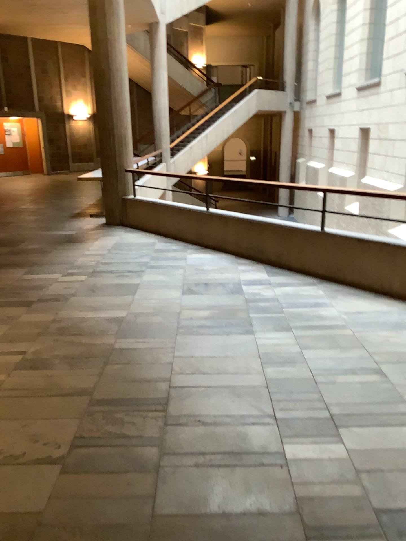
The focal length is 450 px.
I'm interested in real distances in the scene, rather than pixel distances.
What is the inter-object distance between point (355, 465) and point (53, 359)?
2053mm

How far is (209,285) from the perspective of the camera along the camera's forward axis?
455 cm

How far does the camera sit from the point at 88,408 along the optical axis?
2.54 metres

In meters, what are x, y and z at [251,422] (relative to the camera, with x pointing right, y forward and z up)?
(0.26, 2.40, -0.82)

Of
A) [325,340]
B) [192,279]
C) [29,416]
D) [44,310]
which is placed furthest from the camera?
[192,279]

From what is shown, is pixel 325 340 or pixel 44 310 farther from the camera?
pixel 44 310

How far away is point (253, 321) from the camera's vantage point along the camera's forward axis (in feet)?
12.1

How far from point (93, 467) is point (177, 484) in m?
0.42

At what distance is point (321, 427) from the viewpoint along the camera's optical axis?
7.75ft

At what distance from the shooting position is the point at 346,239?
14.6 feet

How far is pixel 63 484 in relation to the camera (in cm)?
200

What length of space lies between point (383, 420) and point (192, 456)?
41.3 inches

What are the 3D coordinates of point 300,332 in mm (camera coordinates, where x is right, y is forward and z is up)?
(751, 3490, -490)

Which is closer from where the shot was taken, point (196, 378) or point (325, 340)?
point (196, 378)

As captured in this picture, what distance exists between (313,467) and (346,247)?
2.76m

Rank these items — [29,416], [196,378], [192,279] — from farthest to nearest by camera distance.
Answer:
[192,279], [196,378], [29,416]

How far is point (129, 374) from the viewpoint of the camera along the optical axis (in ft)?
9.51

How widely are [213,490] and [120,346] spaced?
154 centimetres

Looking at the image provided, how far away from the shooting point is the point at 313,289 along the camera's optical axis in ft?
14.4

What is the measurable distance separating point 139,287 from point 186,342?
1337mm

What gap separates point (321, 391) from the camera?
2.69m

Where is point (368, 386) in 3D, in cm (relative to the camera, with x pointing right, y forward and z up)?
(100, 273, -72)
